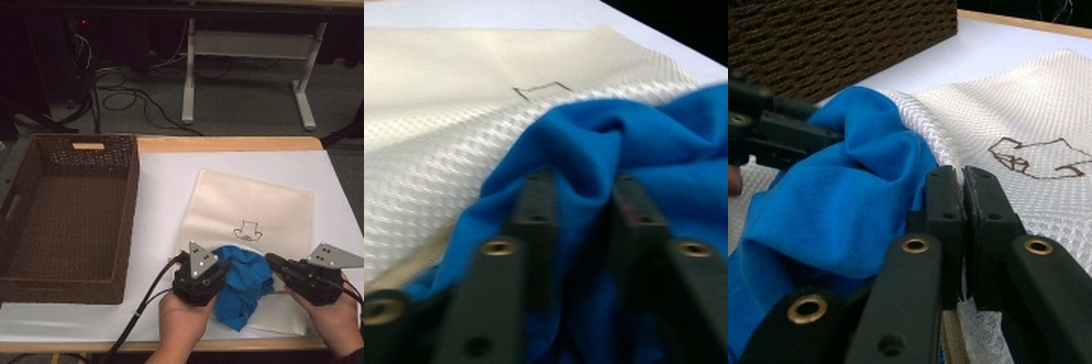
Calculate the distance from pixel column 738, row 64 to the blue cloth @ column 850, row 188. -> Approximately 25.7 centimetres.
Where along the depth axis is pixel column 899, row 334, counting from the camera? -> Approximately 5.1 centimetres.
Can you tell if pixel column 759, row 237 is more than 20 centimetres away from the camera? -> No.
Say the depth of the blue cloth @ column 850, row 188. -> Approximately 11.3 centimetres.
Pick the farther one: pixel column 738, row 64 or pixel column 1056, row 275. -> Pixel column 738, row 64.
